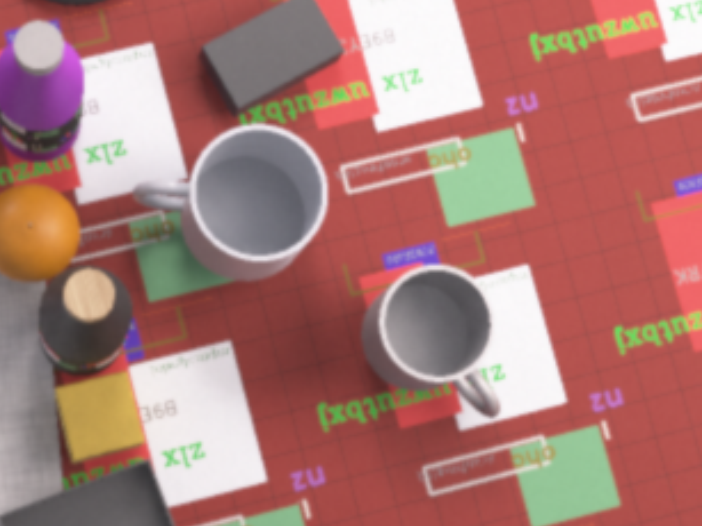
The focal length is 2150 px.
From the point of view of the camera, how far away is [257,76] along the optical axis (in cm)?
151.0

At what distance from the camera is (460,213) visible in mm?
1554

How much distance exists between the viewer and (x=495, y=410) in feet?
4.83

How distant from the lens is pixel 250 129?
143.4cm

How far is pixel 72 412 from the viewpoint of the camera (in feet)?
4.74

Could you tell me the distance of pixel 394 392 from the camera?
1.53 meters

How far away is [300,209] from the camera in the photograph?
5.030 feet

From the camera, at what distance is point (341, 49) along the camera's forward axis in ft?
4.99

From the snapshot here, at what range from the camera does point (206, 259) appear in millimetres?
1491
